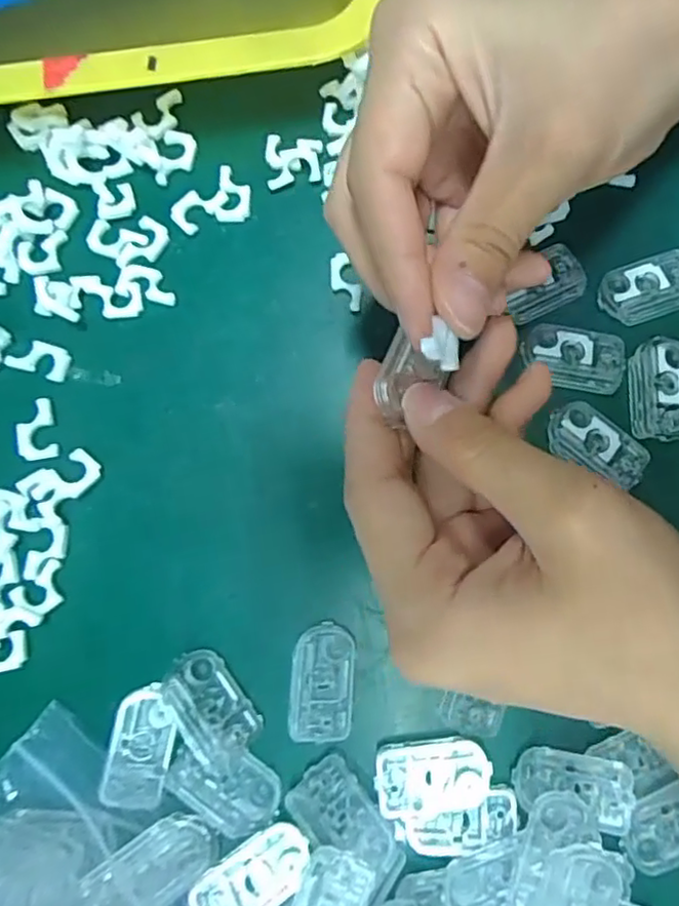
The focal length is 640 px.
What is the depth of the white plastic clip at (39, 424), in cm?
22.8
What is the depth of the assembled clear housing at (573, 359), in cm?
23.4
